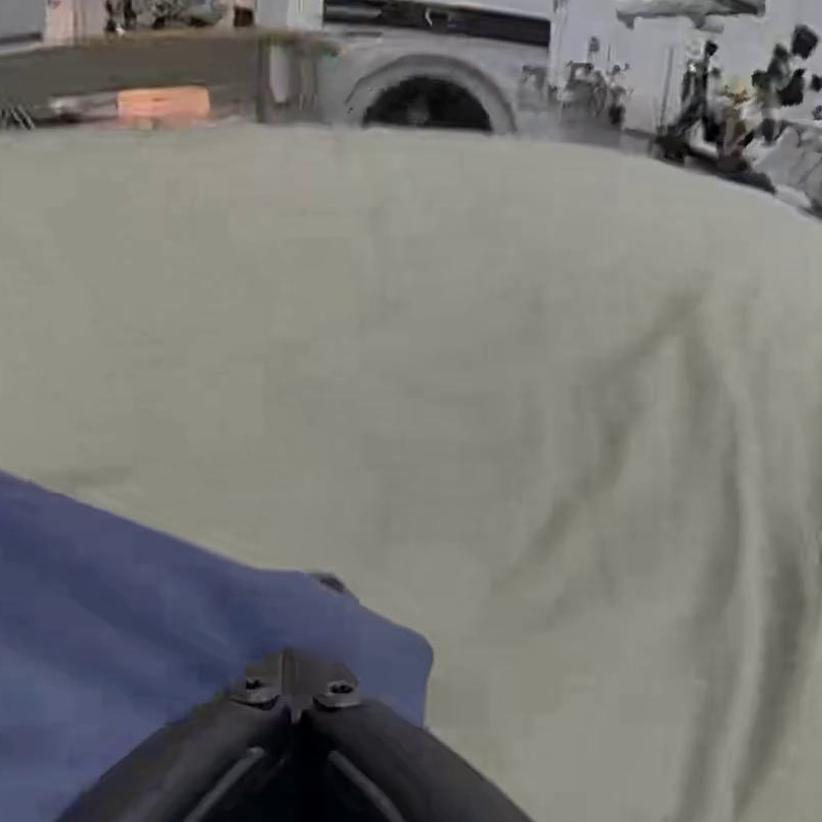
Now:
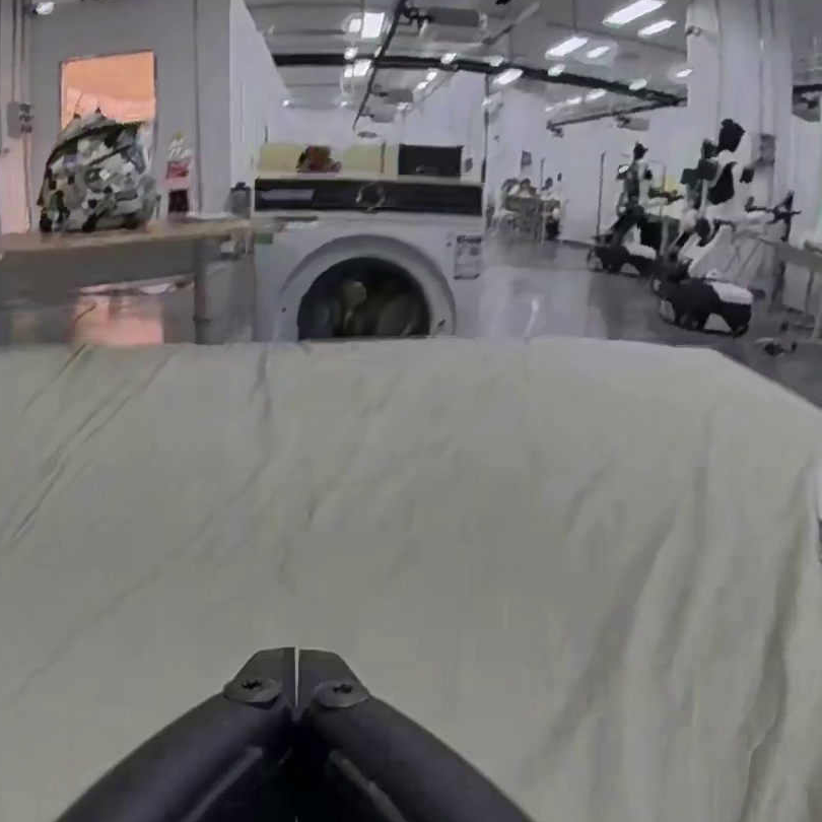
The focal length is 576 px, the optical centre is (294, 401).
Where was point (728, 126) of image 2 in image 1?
[802, 32]
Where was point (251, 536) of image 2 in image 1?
[329, 203]
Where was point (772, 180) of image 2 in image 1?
out of view
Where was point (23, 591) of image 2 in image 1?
[100, 229]
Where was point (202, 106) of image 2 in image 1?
out of view
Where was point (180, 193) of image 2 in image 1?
[245, 11]
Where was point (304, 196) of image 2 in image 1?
[371, 14]
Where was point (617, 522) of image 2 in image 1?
[681, 244]
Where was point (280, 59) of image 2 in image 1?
out of view
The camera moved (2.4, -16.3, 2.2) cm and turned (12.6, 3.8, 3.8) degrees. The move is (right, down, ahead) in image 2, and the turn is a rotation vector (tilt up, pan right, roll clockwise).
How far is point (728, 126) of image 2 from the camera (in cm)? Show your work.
Match in image 1: (802, 32)
Lens distortion: too large to triangulate
Depth by eye ≈ 307.0 cm
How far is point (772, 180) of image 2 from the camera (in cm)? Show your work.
Match in image 1: out of view, so can't triangulate
Depth by eye ≈ 458.7 cm
